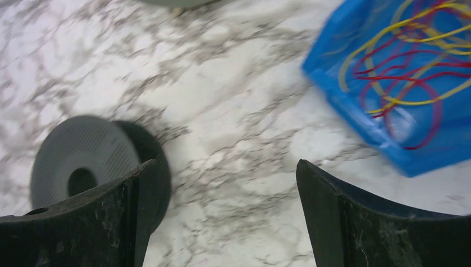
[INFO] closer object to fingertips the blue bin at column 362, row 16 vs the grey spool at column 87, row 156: the blue bin
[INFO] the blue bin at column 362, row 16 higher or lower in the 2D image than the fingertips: higher
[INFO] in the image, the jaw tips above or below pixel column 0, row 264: above
